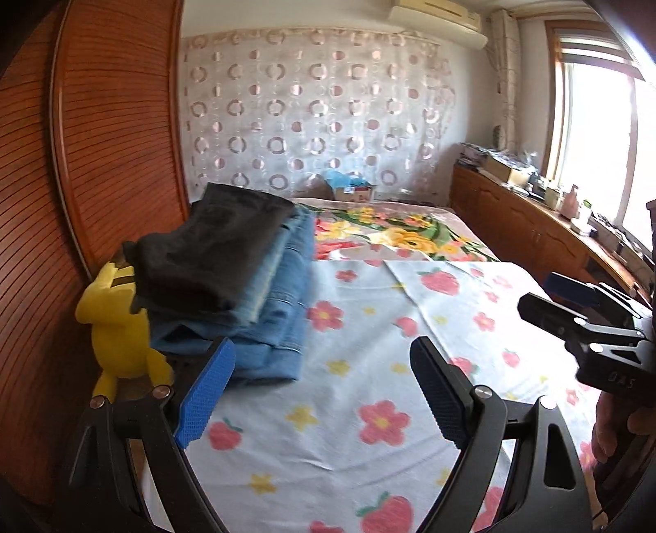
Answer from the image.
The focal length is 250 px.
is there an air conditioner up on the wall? yes, there's one mounted near the ceiling.
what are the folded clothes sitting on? a bed with a printed sheet
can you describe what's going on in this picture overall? a gripper with two black arms and blue pads is held over a bed with a strawberry and flower print sheet, with a stack of folded dark and denim clothes on it. a yellow plush toy sits to the left by a curved wooden panel. there's a long wooden cabinet covered in odds and ends by the window on the right.
As seen in the photo, which lies farther from the camera: the point at <385, 420> or the point at <296, 148>? The point at <296, 148>
Give me the depth of the point at <183, 131>. No need to be exact. 154 centimeters
Is the point at <331, 384> in excess of 40 centimeters from the lens? Reply YES or NO. NO
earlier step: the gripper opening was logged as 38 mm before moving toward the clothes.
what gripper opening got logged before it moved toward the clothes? it was logged as 38 mm.
Work out whether the wooden cabinet at pixel <533, 230> or the yellow plush toy at pixel <119, 324> is the more distant one. The wooden cabinet
